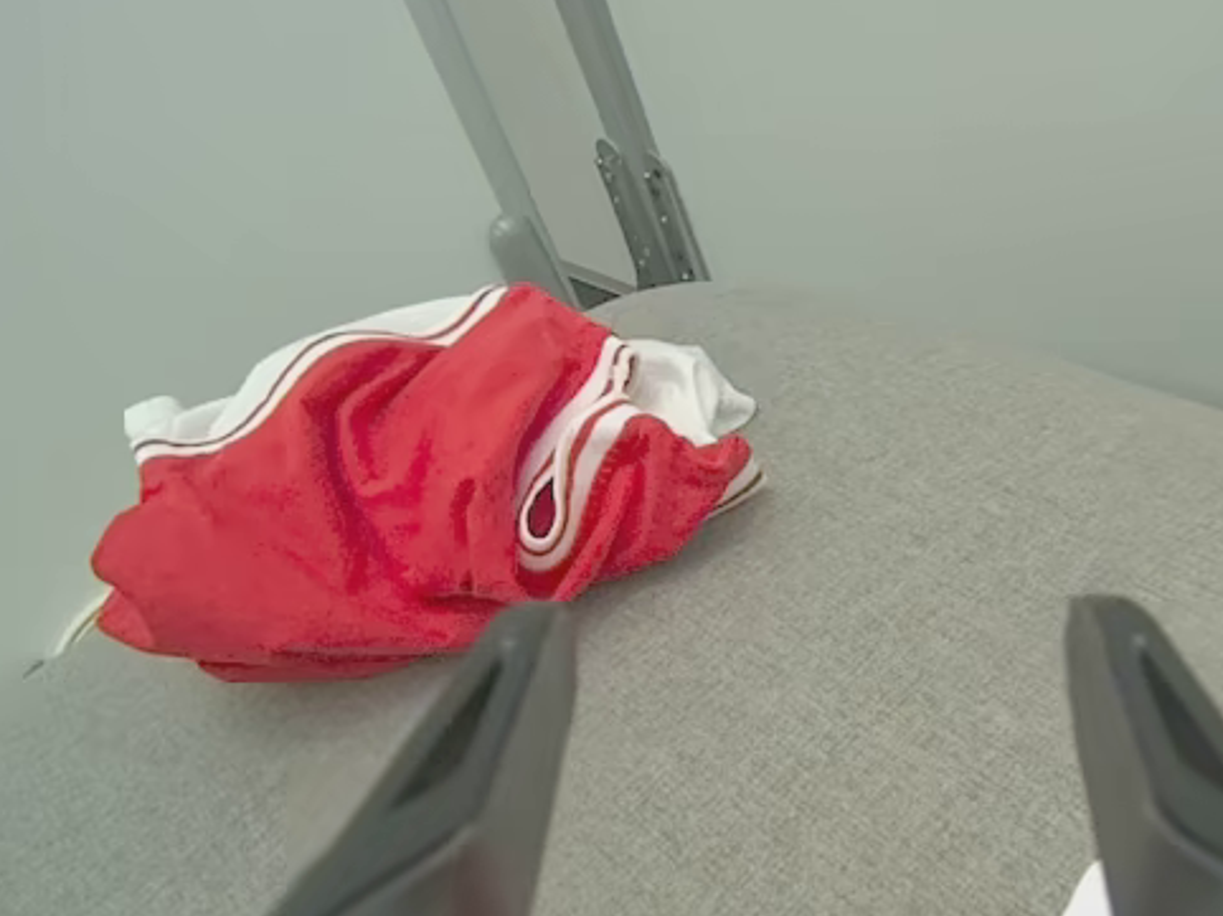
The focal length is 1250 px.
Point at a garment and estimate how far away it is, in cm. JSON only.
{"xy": [475, 455], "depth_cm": 32.1}
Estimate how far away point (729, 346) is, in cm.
41.9
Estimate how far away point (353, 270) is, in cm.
78.6
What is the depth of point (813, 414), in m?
0.377
